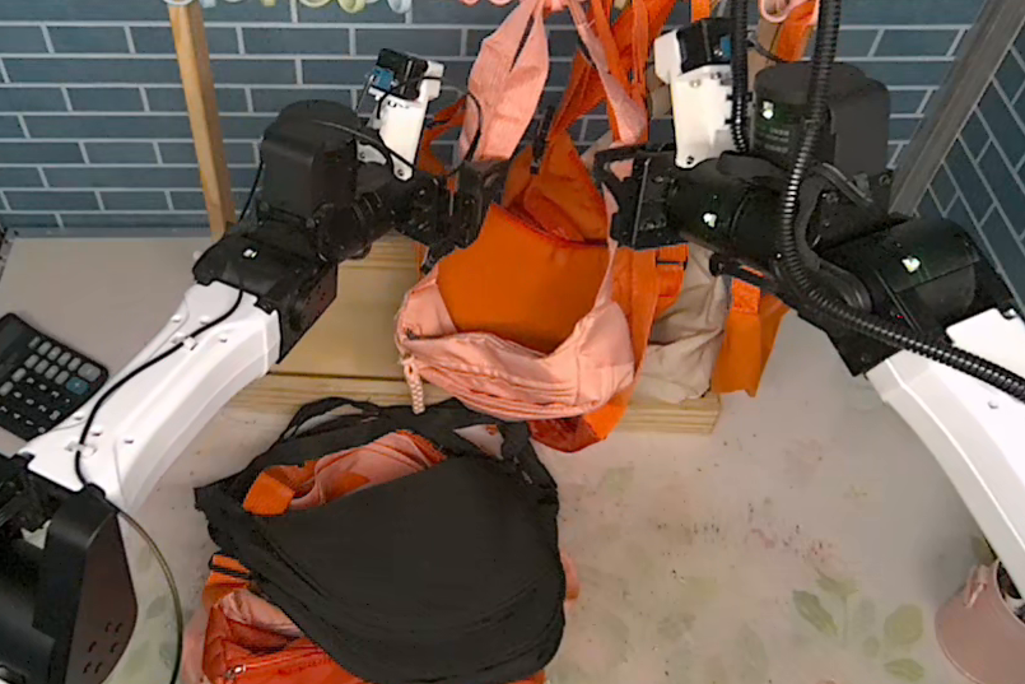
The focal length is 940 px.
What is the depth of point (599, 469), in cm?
100.8
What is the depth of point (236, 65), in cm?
106.6
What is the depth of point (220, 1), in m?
0.774
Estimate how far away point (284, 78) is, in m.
1.084
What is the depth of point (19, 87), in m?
1.092
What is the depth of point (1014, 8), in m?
0.989
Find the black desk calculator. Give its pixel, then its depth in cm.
(13, 376), 105.7 cm
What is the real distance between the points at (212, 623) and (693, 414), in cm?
55.1
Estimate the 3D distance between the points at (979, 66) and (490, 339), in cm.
67.6
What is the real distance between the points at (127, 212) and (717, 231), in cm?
87.4
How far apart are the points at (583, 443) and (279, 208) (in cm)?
41.6
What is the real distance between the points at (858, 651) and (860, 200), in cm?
57.2
